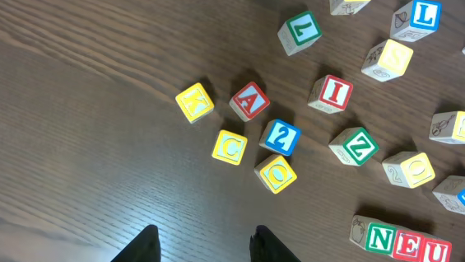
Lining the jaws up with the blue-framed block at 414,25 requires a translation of 9 in to the right and 3 in up.
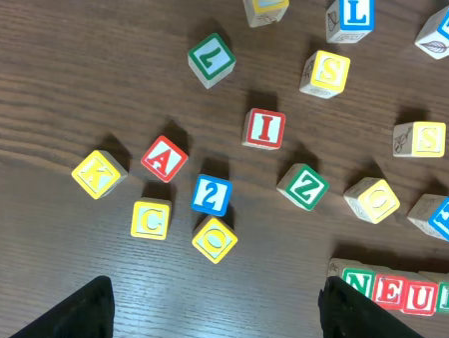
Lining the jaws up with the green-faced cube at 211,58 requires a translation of 0 in to the left and 2 in up.
